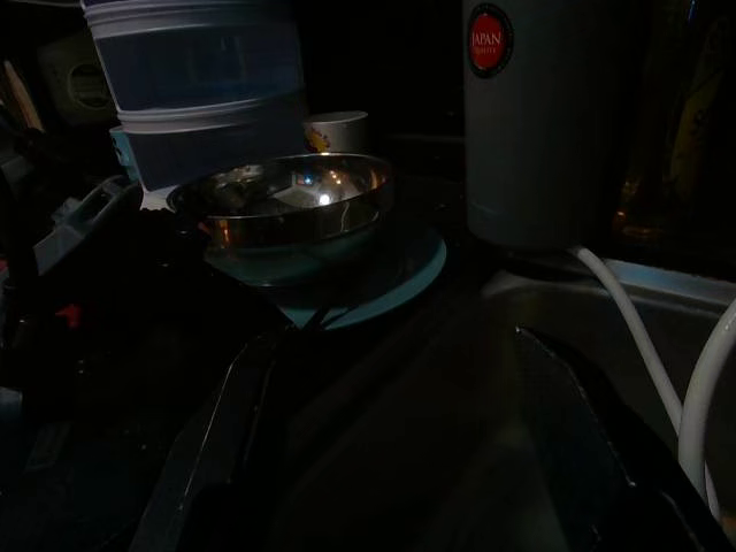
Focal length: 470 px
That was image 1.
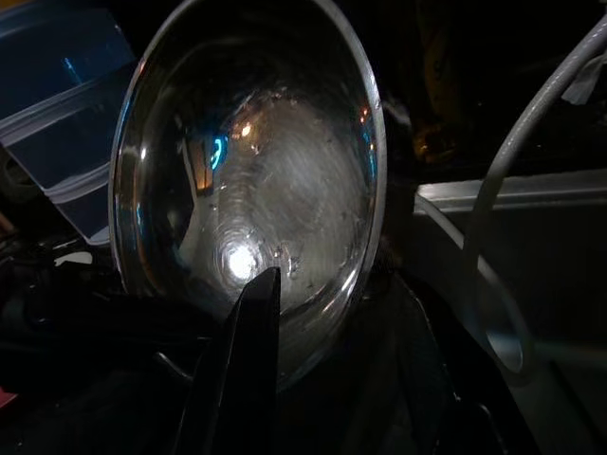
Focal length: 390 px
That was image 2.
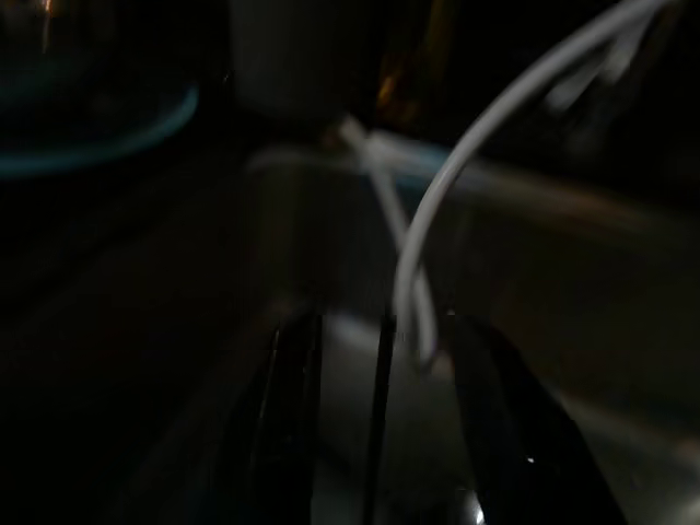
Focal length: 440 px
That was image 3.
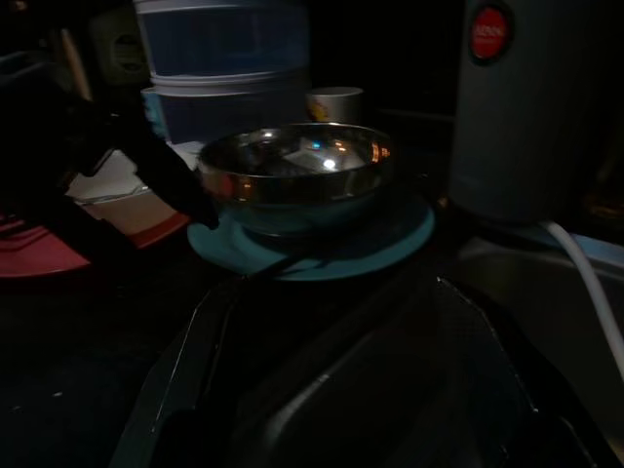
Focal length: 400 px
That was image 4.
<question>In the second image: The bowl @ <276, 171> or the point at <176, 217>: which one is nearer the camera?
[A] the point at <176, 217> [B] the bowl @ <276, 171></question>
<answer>B</answer>
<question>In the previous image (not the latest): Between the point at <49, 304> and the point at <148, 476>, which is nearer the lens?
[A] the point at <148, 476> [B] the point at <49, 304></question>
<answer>B</answer>
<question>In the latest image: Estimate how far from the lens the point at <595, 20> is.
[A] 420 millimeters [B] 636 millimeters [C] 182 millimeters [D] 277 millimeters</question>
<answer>D</answer>
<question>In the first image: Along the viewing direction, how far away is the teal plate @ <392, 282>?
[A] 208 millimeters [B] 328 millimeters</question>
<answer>B</answer>
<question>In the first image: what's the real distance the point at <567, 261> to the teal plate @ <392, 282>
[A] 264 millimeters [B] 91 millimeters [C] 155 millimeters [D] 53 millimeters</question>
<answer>C</answer>
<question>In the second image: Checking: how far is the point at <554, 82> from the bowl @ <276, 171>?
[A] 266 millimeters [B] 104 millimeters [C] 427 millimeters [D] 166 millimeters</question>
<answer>D</answer>
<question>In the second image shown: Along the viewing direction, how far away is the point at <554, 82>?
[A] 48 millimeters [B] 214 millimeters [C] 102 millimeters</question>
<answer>B</answer>
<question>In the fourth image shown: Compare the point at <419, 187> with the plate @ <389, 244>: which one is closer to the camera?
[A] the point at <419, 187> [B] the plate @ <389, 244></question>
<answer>B</answer>
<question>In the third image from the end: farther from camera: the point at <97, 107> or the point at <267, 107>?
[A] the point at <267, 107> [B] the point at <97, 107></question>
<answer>B</answer>
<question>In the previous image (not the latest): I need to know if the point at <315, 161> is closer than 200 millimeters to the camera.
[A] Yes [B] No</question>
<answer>B</answer>
